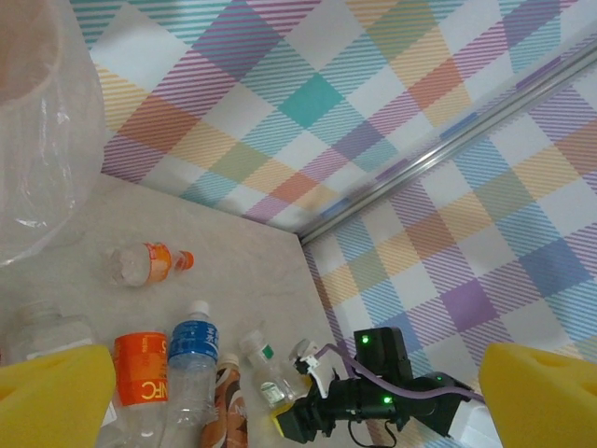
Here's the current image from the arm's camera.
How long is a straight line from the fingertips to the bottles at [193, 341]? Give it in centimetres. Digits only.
42.0
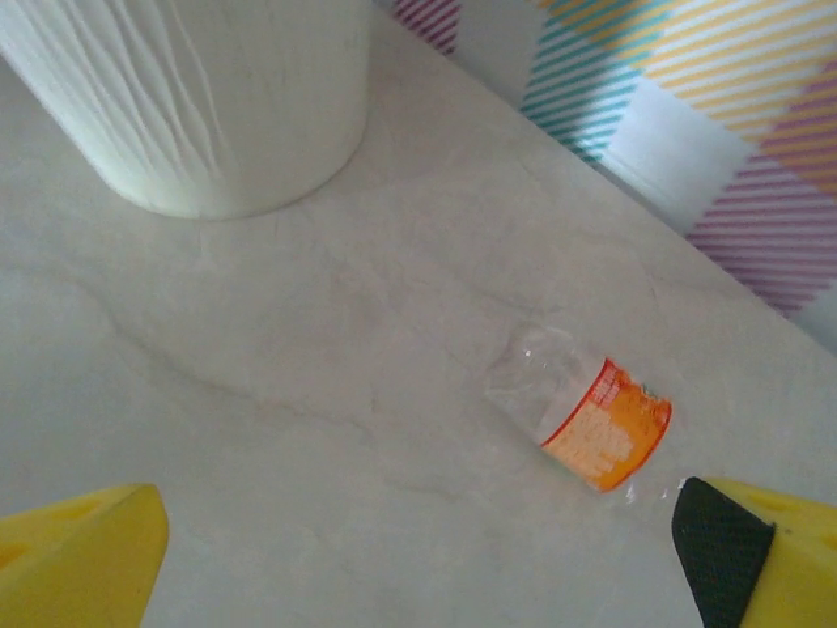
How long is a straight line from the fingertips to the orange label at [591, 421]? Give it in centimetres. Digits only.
17.7
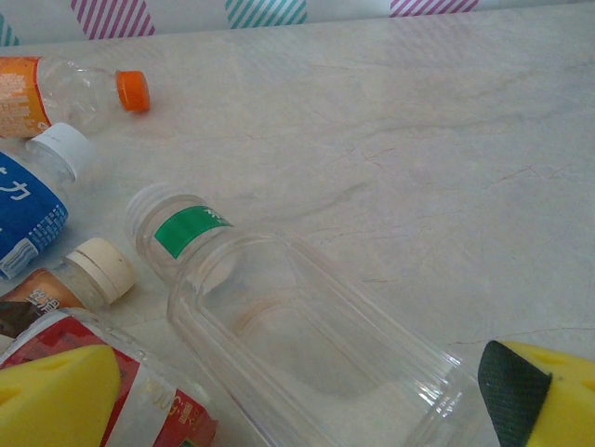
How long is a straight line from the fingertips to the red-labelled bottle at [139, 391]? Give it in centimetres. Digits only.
4.7
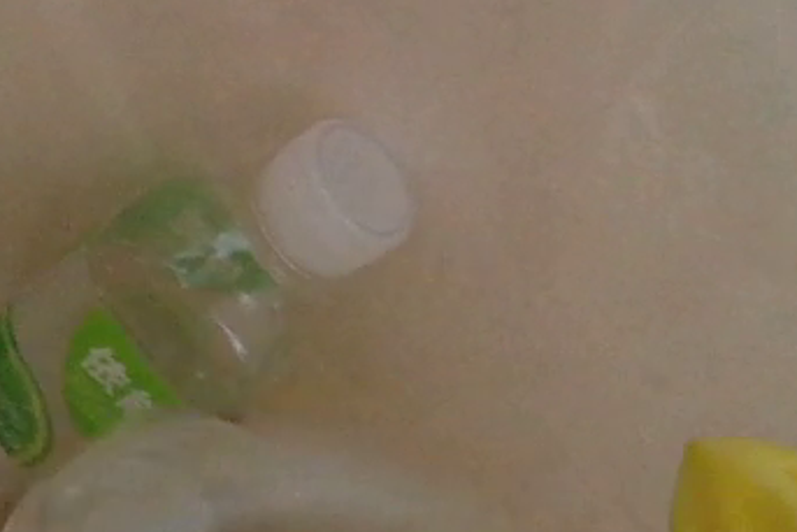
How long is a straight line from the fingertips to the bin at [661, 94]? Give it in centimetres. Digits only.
9.1
